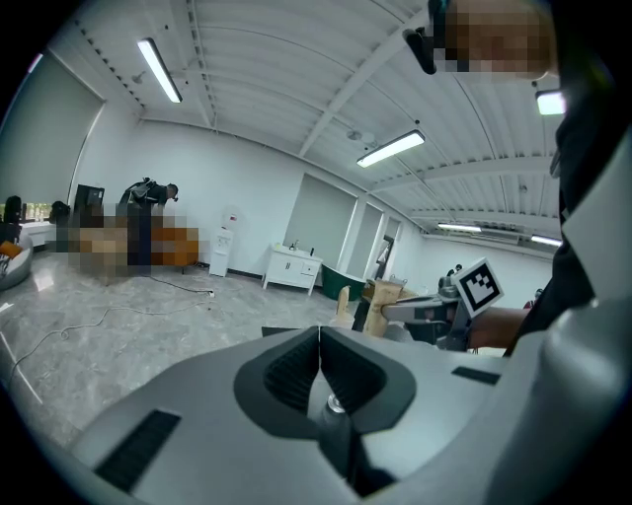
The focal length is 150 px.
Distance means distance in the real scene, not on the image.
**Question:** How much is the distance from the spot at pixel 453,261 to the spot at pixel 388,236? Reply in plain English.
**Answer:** 2.28 metres or so.

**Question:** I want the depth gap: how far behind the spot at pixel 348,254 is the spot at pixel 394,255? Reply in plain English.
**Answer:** About 0.62 metres further away.

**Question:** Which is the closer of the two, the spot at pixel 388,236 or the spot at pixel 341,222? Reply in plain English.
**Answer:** I'd say the spot at pixel 341,222.

